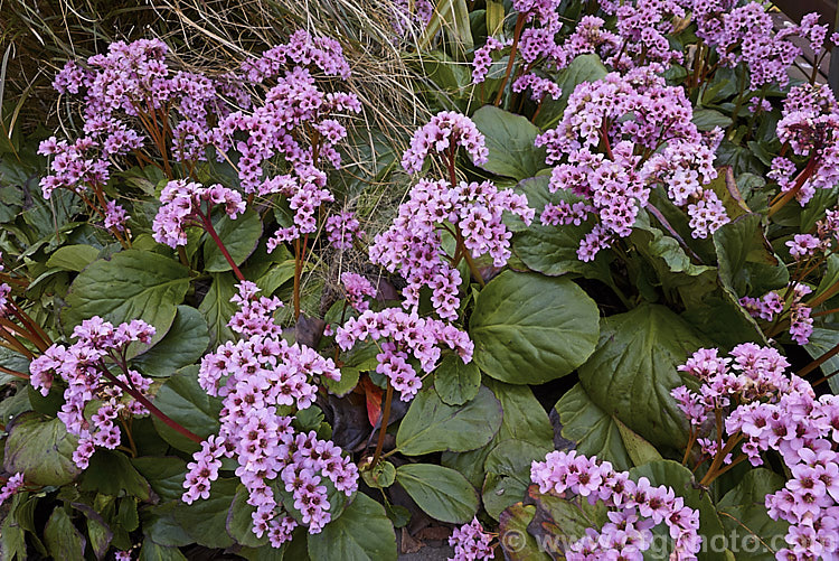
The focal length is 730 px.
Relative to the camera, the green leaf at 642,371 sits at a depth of 26.4 inches.
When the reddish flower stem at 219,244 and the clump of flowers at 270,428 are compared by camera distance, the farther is the reddish flower stem.
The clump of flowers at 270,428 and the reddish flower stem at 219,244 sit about 9.0 inches from each other.
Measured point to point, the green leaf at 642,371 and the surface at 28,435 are 21.5 inches apart.
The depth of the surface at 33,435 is 24.9 inches.
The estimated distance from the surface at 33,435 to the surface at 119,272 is 7.3 inches.
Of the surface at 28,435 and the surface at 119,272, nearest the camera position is the surface at 28,435.
